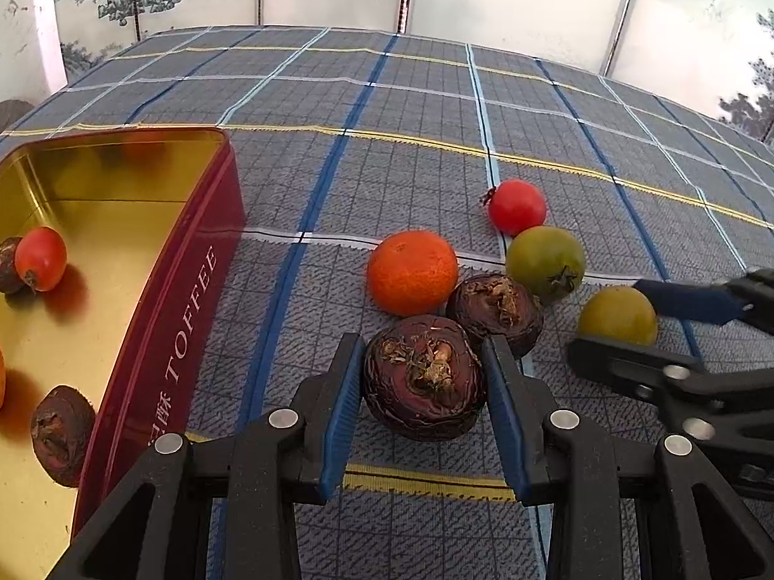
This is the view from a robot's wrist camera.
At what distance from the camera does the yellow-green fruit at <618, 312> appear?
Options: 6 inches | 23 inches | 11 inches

6 inches

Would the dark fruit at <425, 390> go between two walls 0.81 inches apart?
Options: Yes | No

No

